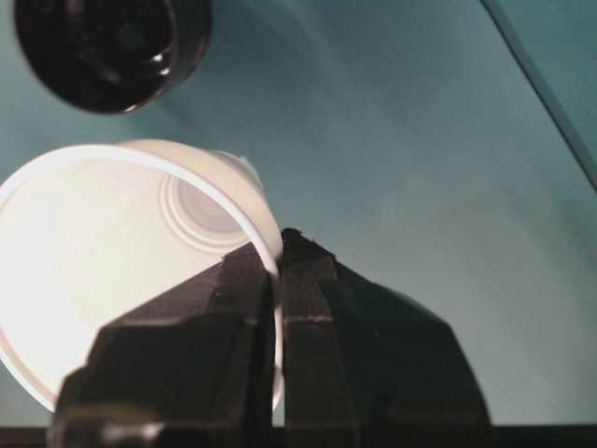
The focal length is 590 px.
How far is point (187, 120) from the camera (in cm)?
32.2
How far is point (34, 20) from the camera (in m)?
0.255
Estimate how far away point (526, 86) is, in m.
0.294
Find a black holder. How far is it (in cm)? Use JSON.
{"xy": [107, 48], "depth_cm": 29.8}
